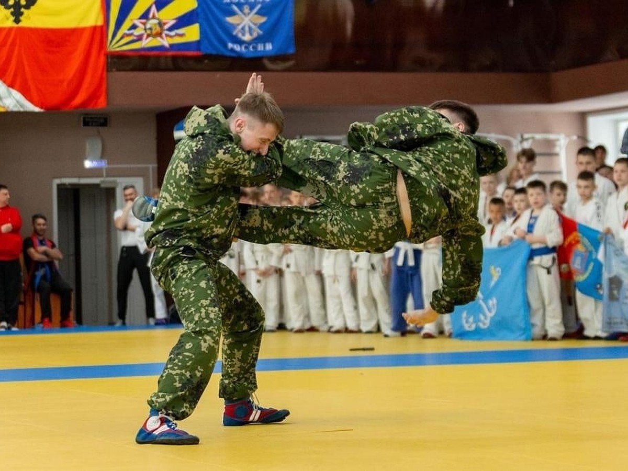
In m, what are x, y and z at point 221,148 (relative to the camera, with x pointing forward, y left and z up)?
(4.61, 0.39, 0.37)

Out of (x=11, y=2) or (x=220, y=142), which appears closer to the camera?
(x=220, y=142)

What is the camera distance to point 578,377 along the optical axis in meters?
7.21

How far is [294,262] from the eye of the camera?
45.1ft

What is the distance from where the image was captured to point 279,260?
13.9 meters

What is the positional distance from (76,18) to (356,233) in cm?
1135

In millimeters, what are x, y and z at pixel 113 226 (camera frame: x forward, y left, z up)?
(18703, 3422, 148)

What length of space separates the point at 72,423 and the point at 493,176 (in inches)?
318

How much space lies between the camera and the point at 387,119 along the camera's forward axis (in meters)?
4.83

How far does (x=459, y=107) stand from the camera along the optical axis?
201 inches

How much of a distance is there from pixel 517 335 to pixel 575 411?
5537mm

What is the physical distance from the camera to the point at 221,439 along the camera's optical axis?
4.76 meters

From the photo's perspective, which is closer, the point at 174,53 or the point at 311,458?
the point at 311,458

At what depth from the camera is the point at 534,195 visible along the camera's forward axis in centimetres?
1107

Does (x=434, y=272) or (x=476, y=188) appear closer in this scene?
(x=476, y=188)

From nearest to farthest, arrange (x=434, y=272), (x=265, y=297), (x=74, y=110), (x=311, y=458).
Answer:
(x=311, y=458), (x=434, y=272), (x=265, y=297), (x=74, y=110)

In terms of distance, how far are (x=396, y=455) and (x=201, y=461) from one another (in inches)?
29.8

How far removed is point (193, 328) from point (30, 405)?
81.8 inches

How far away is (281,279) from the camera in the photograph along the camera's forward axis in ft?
47.9

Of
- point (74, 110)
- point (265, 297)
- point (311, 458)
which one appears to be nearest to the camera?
point (311, 458)

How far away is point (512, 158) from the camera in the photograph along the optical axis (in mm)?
18422

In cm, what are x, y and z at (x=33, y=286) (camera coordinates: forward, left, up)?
(1620, 415, -75)

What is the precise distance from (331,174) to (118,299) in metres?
12.1
